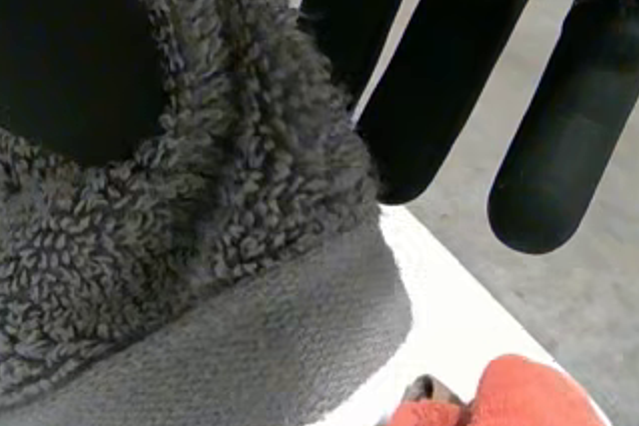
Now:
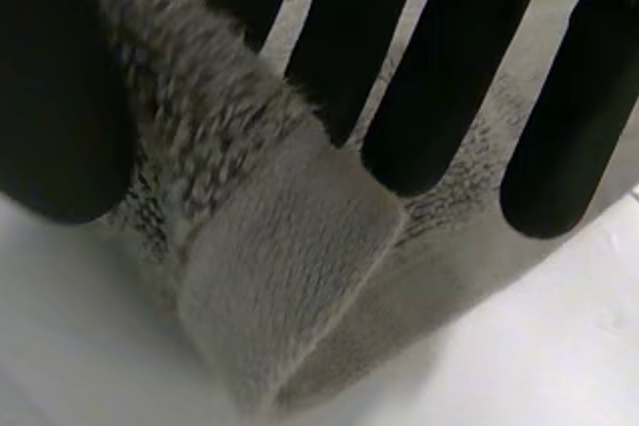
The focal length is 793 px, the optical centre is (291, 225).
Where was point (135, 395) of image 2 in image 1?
out of view
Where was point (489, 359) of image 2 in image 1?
out of view
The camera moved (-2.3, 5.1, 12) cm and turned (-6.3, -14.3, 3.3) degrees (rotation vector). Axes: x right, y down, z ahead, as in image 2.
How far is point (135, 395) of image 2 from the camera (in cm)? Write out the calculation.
Same point in image 1: out of view, so can't triangulate
Depth ≈ 13.9 cm
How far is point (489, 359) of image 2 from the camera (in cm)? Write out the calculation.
Same point in image 1: out of view, so can't triangulate
Depth ≈ 18.8 cm
